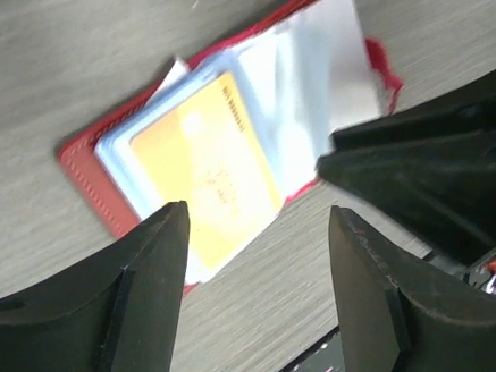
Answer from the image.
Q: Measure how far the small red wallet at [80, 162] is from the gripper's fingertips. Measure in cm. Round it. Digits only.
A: 9
